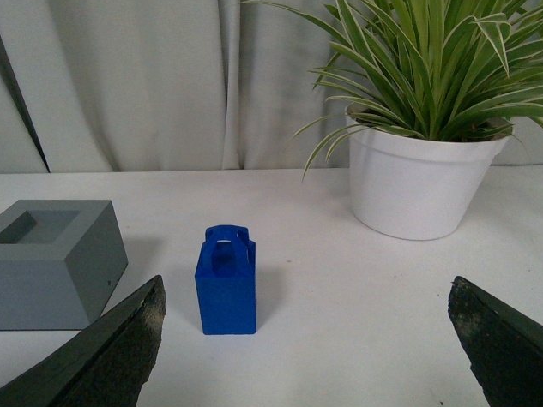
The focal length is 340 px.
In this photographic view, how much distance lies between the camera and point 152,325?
0.290 ft

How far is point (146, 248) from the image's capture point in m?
0.402

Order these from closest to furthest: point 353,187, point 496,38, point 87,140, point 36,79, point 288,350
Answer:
point 496,38 < point 288,350 < point 353,187 < point 36,79 < point 87,140

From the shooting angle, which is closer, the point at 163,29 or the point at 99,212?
the point at 99,212

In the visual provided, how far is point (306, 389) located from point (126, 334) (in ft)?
0.710

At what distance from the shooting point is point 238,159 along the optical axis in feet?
1.928

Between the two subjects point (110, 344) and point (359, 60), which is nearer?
point (110, 344)

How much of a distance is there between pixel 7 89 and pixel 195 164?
29.0 cm

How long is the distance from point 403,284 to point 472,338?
27.9 cm

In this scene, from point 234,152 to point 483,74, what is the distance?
0.369 metres

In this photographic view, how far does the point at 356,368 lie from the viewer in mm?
267

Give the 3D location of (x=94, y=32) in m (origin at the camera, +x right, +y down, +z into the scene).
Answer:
(-0.243, -0.237, 0.469)

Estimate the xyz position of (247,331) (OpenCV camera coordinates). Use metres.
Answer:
(-0.021, 0.111, 0.294)

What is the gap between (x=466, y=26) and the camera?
0.884 ft

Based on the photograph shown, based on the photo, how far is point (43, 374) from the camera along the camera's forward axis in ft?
0.200

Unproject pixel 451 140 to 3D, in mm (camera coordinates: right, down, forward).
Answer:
(205, -72, 386)

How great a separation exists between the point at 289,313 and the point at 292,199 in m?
0.221

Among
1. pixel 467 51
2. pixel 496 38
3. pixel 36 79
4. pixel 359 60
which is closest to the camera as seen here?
pixel 496 38

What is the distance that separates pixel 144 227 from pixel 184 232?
5.6 centimetres

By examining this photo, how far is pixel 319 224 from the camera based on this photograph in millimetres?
448

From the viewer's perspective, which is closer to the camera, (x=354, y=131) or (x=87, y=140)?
(x=354, y=131)

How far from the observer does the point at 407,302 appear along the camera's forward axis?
1.073 ft

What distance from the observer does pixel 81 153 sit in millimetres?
564
